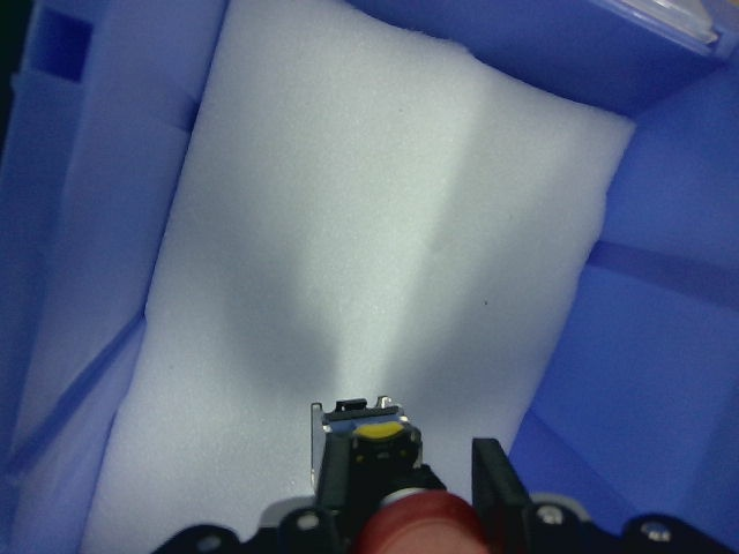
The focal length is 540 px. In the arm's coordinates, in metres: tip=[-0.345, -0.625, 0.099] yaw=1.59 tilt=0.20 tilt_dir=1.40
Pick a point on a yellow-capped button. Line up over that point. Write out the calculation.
Yellow-capped button: pixel (375, 432)
Spot straight below the gripper: (411, 470)
Gap right in the picture ≈ -0.010 m
Gap up in the picture ≈ 0.009 m
Picture right, in the arm's axes = (cos(yaw), sin(yaw)) = (cos(1.59), sin(1.59)) = (-0.019, 1.000)
Picture up, in the arm's axes = (-sin(yaw), cos(yaw)) = (-1.000, -0.019)
Move = gap right × picture right + gap up × picture up = -0.010 × (-0.019, 1.000) + 0.009 × (-1.000, -0.019) = (-0.009, -0.010) m
Goal = tip + move = (-0.345, -0.625) + (-0.009, -0.010) = (-0.354, -0.635) m
Distance to move = √((-0.009)² + (-0.010)²) = 0.013 m
Lined up to begin with (within 0.02 m)? 0.013 < 0.02, so yes
